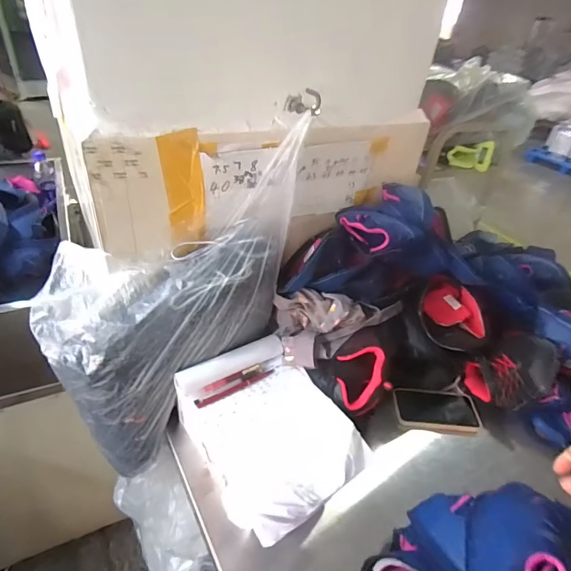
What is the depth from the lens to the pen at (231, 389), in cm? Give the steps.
Opposite edges: (195, 405), (274, 371)
Actual size parallel to the image plane: about 14.2 cm
Apparent size = sqrt((274 - 195)^2 + (405 - 371)^2) = 86 px
Focal length: about 390 px
Depth = focal length * actual size / apparent size = 390 * 14.2 / 86 = 64.4 cm
